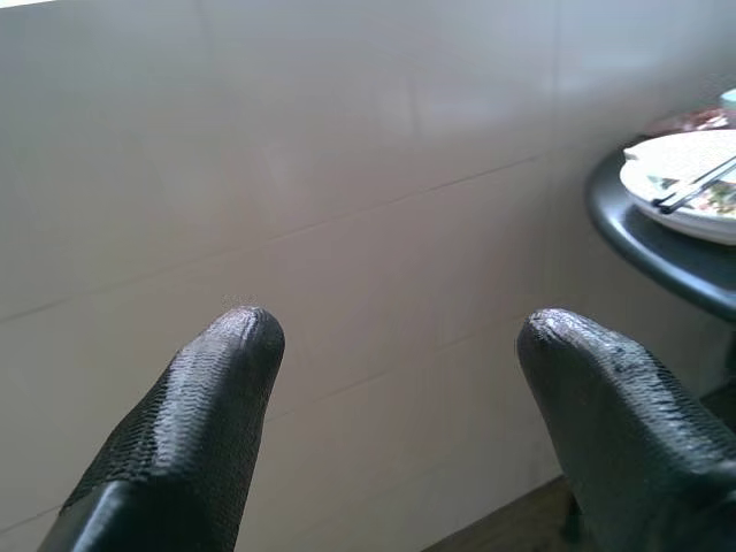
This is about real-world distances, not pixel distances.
**Question:** what is distance between the spot at pixel (405, 320) and the spot at pixel (439, 259)
Roughly is fine. Reply in plain English.
**Answer:** Around 9 centimeters.

**Question:** Give me the depth of the spot at pixel (473, 71). Roughly is fine. Reply in plain English.
**Answer:** Looks like 48 centimeters.

**Question:** how far away is the spot at pixel (503, 512) from the camera in this shot
Roughly is fine. Reply in plain English.
**Answer:** Looks like 86 centimeters.

**Question:** Depth of the spot at pixel (154, 130) from the viewer? Roughly is fine. Reply in plain English.
**Answer:** Close to 38 centimeters.

**Question:** What's the depth to the spot at pixel (405, 320)? Roughly is fine. Reply in plain English.
**Answer:** Looks like 58 centimeters.

**Question:** Less than 40 centimeters between the lens and the spot at pixel (572, 74)? True or false?
**Answer:** false

**Question:** Please give distance of the spot at pixel (503, 512) from the spot at pixel (154, 130). Roughly is fine. Reply in plain English.
**Answer:** It comes to 85 centimeters.

